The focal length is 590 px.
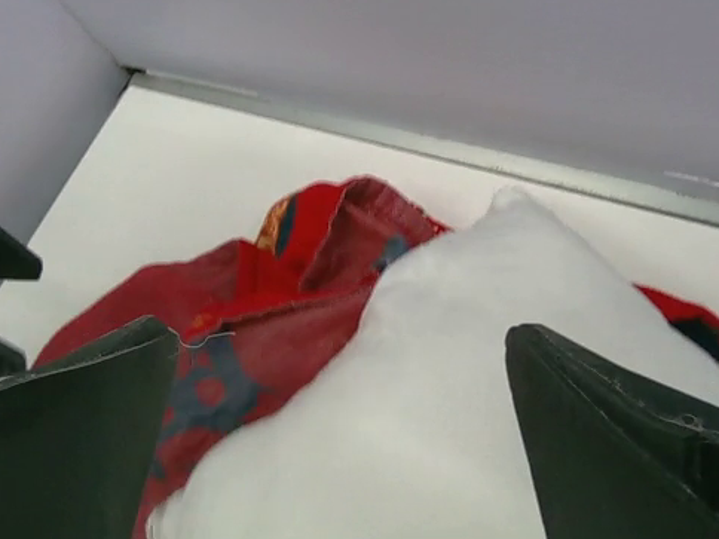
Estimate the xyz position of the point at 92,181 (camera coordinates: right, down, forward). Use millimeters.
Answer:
(-299, -98, 643)

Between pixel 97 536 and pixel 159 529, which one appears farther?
pixel 159 529

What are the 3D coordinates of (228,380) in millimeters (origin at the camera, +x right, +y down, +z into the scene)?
(-90, 76, 396)

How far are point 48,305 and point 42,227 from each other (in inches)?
4.00

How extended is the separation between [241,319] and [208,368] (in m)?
0.047

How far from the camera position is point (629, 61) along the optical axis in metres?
0.388

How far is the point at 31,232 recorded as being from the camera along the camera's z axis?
2.284 feet

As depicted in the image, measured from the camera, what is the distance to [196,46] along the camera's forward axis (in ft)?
1.983

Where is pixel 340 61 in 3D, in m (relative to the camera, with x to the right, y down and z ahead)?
(-0.017, -0.188, 0.524)

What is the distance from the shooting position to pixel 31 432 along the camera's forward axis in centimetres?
8.2

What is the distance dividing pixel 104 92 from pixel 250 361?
0.506 m

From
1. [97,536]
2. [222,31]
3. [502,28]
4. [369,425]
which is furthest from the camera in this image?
[222,31]

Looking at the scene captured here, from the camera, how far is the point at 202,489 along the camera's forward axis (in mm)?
337

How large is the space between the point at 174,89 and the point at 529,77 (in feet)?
1.369

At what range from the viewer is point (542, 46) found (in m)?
0.406

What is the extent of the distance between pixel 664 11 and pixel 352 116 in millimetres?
310

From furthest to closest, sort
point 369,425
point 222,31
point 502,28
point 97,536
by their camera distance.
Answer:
1. point 222,31
2. point 502,28
3. point 369,425
4. point 97,536

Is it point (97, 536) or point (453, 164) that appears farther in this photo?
point (453, 164)

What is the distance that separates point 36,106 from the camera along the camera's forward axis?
2.128ft

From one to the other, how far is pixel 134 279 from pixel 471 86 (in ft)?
1.130

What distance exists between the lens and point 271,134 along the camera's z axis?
60.6cm

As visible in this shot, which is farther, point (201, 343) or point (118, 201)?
point (118, 201)

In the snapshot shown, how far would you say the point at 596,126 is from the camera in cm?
46.1
